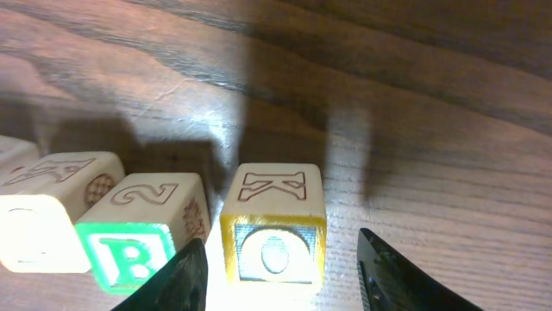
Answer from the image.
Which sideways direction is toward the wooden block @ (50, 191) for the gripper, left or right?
Left
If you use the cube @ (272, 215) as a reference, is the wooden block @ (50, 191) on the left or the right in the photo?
Left
